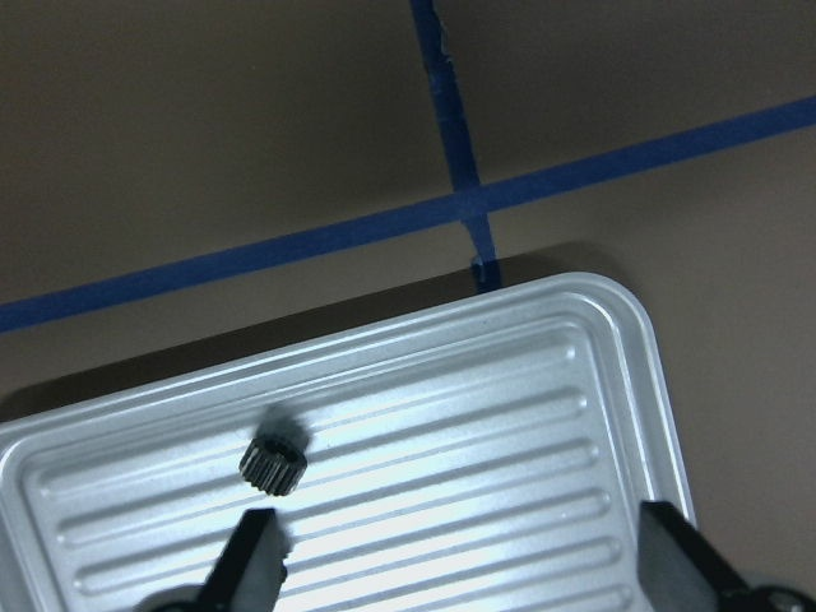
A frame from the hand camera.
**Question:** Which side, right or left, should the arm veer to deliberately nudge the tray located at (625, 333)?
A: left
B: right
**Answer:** B

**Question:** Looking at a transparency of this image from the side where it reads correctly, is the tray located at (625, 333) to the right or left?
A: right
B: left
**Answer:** A

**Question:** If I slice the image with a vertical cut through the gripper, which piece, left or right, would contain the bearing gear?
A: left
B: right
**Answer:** A

